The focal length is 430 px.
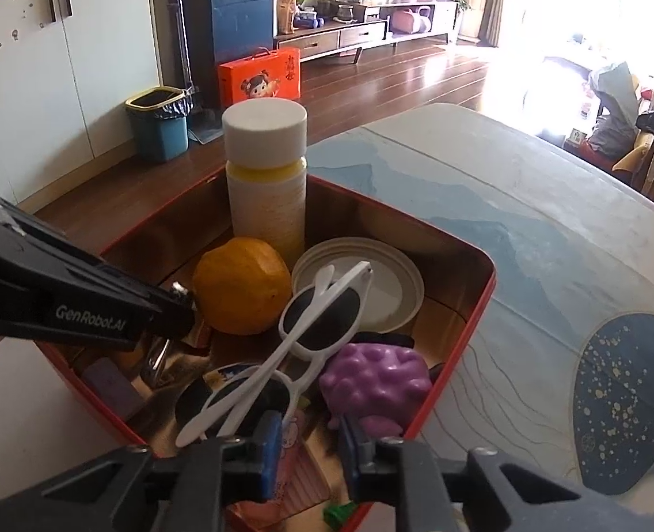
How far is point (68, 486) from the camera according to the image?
63 millimetres

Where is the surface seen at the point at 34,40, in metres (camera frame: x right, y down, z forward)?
(-1.078, -0.905, 1.185)

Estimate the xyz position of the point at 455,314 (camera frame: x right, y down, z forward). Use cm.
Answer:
(7.9, 2.8, 25.3)

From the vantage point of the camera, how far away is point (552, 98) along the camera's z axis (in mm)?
2720

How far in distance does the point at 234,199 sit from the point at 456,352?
144 mm

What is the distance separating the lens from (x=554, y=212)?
376 millimetres

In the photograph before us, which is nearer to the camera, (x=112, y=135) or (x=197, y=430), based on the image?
(x=197, y=430)

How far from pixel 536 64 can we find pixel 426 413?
3.364 metres

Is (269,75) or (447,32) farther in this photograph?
(447,32)

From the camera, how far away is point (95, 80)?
149.7 cm

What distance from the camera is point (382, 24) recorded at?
2.863 metres

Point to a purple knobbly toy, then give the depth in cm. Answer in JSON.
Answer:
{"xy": [376, 380], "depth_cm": 17.5}

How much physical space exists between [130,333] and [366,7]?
10.348ft

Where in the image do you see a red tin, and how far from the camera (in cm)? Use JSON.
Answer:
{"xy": [485, 297], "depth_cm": 20.1}

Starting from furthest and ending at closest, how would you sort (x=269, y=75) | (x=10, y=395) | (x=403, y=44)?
(x=403, y=44) > (x=269, y=75) > (x=10, y=395)

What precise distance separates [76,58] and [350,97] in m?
1.605

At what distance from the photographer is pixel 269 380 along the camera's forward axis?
181mm

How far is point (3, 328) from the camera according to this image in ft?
0.277

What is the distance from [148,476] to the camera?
75 mm
